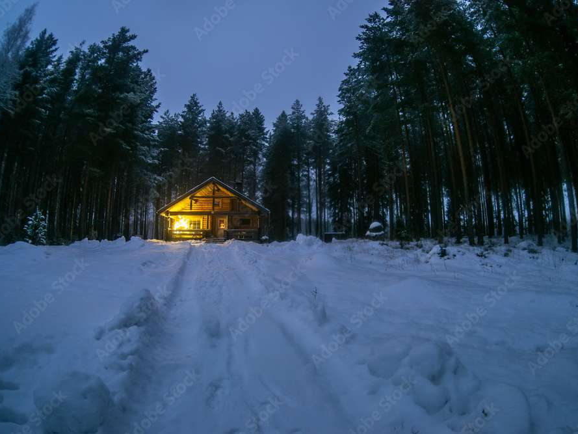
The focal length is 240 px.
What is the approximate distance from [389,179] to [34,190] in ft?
97.4

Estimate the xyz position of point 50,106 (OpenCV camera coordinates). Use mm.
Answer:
(-19538, -9082, 20353)

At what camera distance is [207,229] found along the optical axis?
80.5ft

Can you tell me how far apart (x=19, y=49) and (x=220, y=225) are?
1824 centimetres

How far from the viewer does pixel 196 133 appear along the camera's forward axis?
3390cm

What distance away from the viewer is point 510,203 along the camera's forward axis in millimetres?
15264

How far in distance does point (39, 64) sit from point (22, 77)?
2.52 metres

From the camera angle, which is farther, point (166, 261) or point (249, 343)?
point (166, 261)

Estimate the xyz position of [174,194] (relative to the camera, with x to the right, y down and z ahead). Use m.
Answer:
(-17.06, -3.29, 36.39)

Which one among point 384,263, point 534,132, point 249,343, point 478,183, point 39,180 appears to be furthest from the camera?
point 39,180

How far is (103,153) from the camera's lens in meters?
18.2

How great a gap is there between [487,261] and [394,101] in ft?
39.8

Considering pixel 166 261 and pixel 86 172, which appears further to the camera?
pixel 86 172

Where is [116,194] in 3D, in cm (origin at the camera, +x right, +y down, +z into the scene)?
(-1770, -226, 2527)

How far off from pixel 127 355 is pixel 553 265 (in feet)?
32.2

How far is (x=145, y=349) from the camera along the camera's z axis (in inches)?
103

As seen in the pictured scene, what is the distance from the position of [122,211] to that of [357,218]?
27099mm

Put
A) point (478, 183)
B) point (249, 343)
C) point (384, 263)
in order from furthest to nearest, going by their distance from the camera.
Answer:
point (478, 183) → point (384, 263) → point (249, 343)

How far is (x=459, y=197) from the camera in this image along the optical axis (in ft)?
60.2

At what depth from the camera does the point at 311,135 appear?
3072 cm

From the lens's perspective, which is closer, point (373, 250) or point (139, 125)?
point (373, 250)

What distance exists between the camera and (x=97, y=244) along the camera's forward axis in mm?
11632

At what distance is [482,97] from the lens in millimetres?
16086
